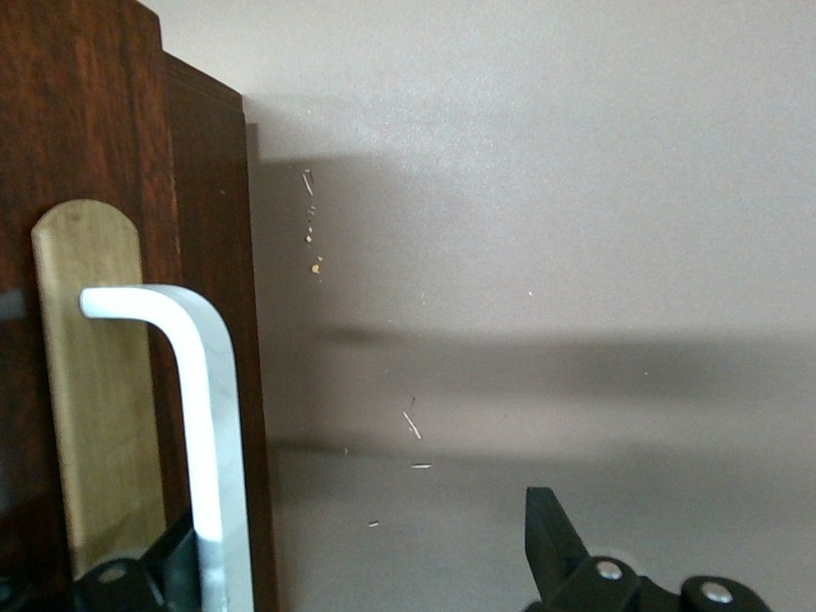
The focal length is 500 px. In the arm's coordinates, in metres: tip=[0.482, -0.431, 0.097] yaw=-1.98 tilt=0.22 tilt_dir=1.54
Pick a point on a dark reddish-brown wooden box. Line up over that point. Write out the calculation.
Dark reddish-brown wooden box: pixel (77, 115)
Spot straight below the gripper: (432, 393)
Gap right in the picture ≈ -0.073 m
Gap up in the picture ≈ 0.121 m
Picture right, in the arm's axes = (cos(yaw), sin(yaw)) = (cos(-1.98), sin(-1.98)) = (-0.398, -0.917)
Picture up, in the arm's axes = (-sin(yaw), cos(yaw)) = (0.917, -0.398)
Move = gap right × picture right + gap up × picture up = -0.073 × (-0.398, -0.917) + 0.121 × (0.917, -0.398) = (0.140, 0.019) m
Goal = tip + move = (0.482, -0.431) + (0.140, 0.019) = (0.622, -0.412) m
Distance to move = √(0.140² + 0.019²) = 0.141 m
Lined up before moving (within 0.02 m)? 0.141 ≥ 0.02, so no
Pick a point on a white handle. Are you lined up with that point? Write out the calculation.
White handle: pixel (211, 434)
Spot straight below the gripper: (432, 393)
Gap right in the picture ≈ -0.027 m
Gap up in the picture ≈ 0.042 m, ignoring height (the point only appears below the landing spot because of the viewpoint)
Picture right, in the arm's axes = (cos(yaw), sin(yaw)) = (cos(-1.98), sin(-1.98)) = (-0.398, -0.917)
Picture up, in the arm's axes = (-sin(yaw), cos(yaw)) = (0.917, -0.398)
Move = gap right × picture right + gap up × picture up = -0.027 × (-0.398, -0.917) + 0.042 × (0.917, -0.398) = (0.049, 0.008) m
Goal = tip + move = (0.482, -0.431) + (0.049, 0.008) = (0.531, -0.423) m
Distance to move = √(0.049² + 0.008²) = 0.050 m
Lined up (within 0.02 m)? 0.050 ≥ 0.02, so no
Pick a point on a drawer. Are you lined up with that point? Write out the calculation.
Drawer: pixel (211, 255)
Spot straight below the gripper: (432, 393)
Gap right in the picture ≈ -0.097 m
Gap up in the picture ≈ 0.078 m
Picture right, in the arm's axes = (cos(yaw), sin(yaw)) = (cos(-1.98), sin(-1.98)) = (-0.398, -0.917)
Picture up, in the arm's axes = (-sin(yaw), cos(yaw)) = (0.917, -0.398)
Move = gap right × picture right + gap up × picture up = -0.097 × (-0.398, -0.917) + 0.078 × (0.917, -0.398) = (0.110, 0.058) m
Goal = tip + move = (0.482, -0.431) + (0.110, 0.058) = (0.592, -0.373) m
Distance to move = √(0.110² + 0.058²) = 0.124 m
Lined up (within 0.02 m)? 0.124 ≥ 0.02, so no
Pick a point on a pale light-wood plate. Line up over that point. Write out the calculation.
Pale light-wood plate: pixel (84, 408)
Spot straight below the gripper: (432, 393)
Gap right in the picture ≈ -0.065 m
Gap up in the picture ≈ 0.045 m, ignoring height (the point only appears below the landing spot because of the viewpoint)
Picture right, in the arm's axes = (cos(yaw), sin(yaw)) = (cos(-1.98), sin(-1.98)) = (-0.398, -0.917)
Picture up, in the arm's axes = (-sin(yaw), cos(yaw)) = (0.917, -0.398)
Move = gap right × picture right + gap up × picture up = -0.065 × (-0.398, -0.917) + 0.045 × (0.917, -0.398) = (0.067, 0.042) m
Goal = tip + move = (0.482, -0.431) + (0.067, 0.042) = (0.549, -0.389) m
Distance to move = √(0.067² + 0.042²) = 0.079 m
Lined up before moving (within 0.02 m)? 0.079 ≥ 0.02, so no
